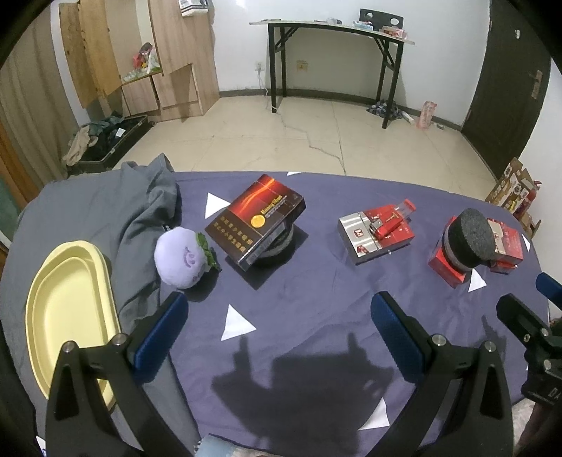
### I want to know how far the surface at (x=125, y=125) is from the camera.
Roughly 125 centimetres.

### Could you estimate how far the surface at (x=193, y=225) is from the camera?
Roughly 30 centimetres.

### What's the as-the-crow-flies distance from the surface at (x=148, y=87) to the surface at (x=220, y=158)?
Roughly 100 centimetres.

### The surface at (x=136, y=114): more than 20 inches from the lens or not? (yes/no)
Yes.

